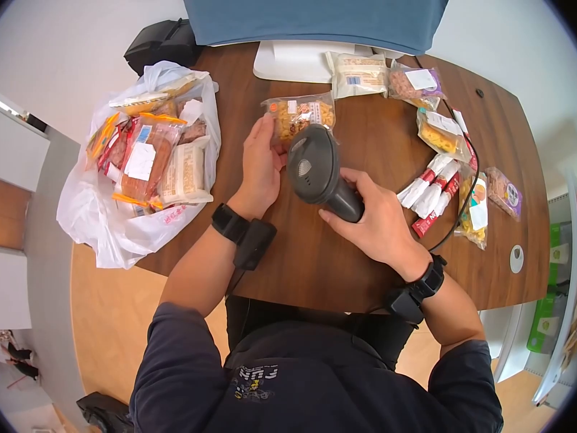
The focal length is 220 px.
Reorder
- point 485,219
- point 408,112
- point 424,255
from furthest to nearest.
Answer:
point 408,112 > point 485,219 > point 424,255

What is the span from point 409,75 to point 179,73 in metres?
0.477

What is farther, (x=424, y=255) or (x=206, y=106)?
(x=206, y=106)

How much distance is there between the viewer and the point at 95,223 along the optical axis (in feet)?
0.810

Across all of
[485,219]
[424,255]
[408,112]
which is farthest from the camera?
[408,112]

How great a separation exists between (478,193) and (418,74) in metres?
0.238

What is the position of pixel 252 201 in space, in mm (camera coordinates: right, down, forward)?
(-47, -20, 288)

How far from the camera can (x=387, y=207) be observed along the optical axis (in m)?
0.232

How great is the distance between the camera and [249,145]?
11.69 inches

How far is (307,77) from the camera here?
378 mm

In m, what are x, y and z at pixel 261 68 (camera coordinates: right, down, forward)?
(-0.054, -0.309, 0.388)

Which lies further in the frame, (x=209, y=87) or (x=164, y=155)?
(x=209, y=87)

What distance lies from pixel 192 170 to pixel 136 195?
10.3 cm

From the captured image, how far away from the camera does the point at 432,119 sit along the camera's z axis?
0.306 meters

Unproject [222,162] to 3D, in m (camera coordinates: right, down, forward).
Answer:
(-0.116, -0.095, 0.371)

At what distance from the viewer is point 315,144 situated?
235 mm

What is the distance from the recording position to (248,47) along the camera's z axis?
41.4cm

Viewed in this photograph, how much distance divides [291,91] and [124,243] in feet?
1.328

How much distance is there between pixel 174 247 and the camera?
0.350 m

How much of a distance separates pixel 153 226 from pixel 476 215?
20.85 inches

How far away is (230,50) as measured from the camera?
1.386 feet

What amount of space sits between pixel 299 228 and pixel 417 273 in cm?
18.6

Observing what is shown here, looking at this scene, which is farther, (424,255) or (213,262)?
(213,262)
